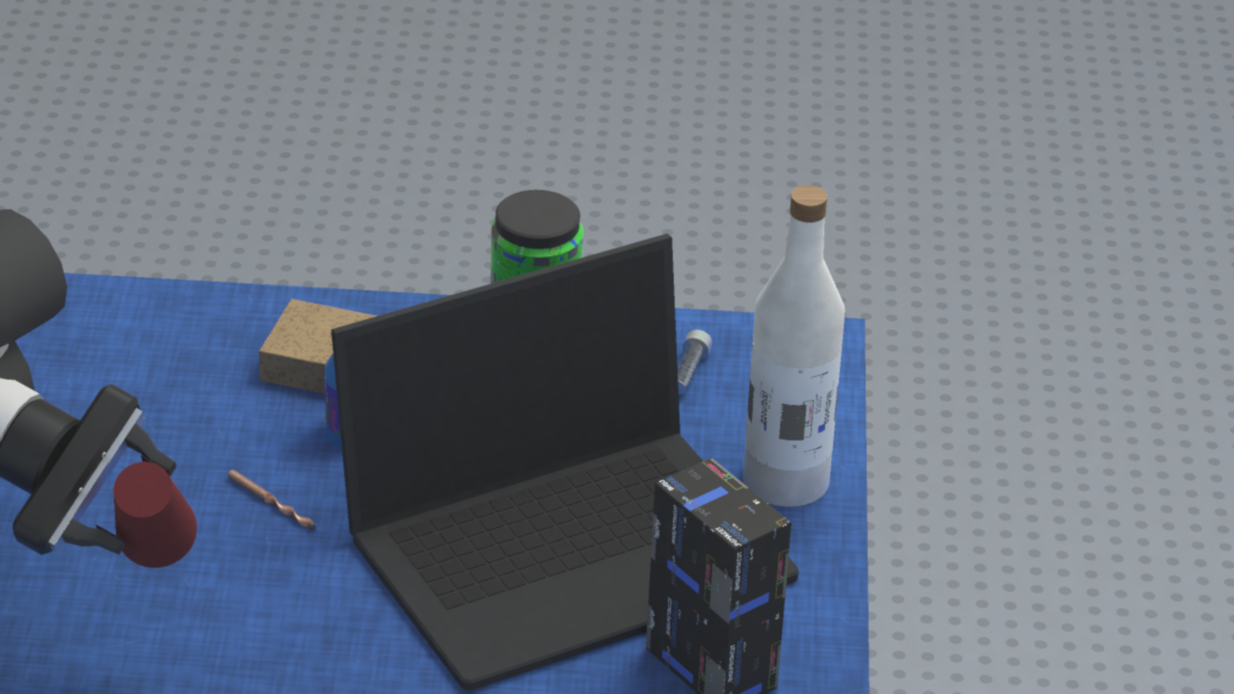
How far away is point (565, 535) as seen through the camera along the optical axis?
10.214 ft

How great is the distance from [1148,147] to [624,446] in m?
2.31

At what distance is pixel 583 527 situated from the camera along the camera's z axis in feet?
10.24

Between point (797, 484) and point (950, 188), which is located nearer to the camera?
point (797, 484)

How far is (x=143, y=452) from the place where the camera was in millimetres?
2886

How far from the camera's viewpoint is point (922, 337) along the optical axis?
195.07 inches

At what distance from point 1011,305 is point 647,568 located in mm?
2023

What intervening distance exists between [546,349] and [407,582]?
0.774ft

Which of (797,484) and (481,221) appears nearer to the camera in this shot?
(797,484)

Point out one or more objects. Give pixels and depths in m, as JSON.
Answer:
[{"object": "bottle", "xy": [795, 365], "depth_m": 3.084}, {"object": "cup", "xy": [152, 516], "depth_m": 2.824}]

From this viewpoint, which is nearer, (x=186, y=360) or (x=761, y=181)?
(x=186, y=360)

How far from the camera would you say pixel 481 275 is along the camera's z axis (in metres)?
5.03

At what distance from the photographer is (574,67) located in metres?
5.47

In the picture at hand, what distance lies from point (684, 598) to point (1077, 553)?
5.714ft

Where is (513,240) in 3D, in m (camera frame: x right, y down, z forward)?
(-0.092, -0.095, 3.258)

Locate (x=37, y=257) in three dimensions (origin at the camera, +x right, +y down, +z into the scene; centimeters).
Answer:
(-45.7, -7.0, 287.9)

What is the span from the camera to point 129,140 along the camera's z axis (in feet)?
17.29

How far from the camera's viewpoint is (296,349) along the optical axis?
10.741 ft
